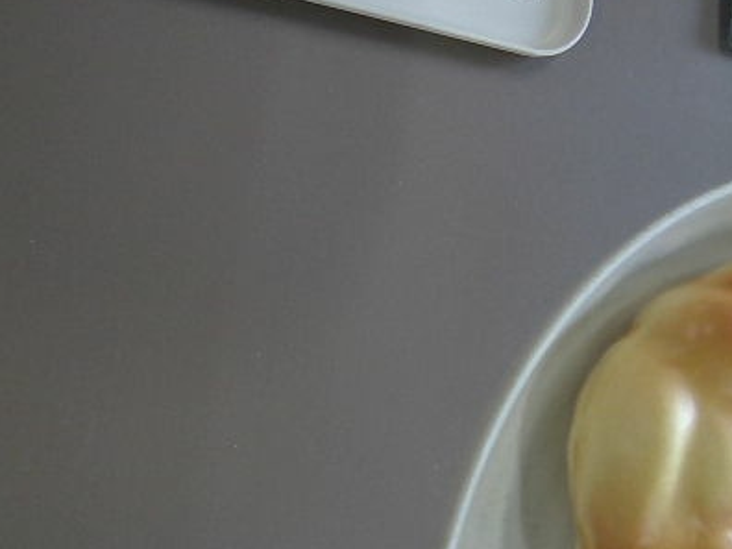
What's the depth to the surface at [695, 437]?
[A] 0.30m
[B] 0.16m
[C] 0.56m
=> B
What's the depth to the donut at pixel [670, 444]?
[A] 0.33m
[B] 0.08m
[C] 0.66m
[D] 0.16m
=> D
What's the depth to the surface at [727, 361]?
[A] 0.17m
[B] 0.34m
[C] 0.04m
[D] 0.08m
=> A
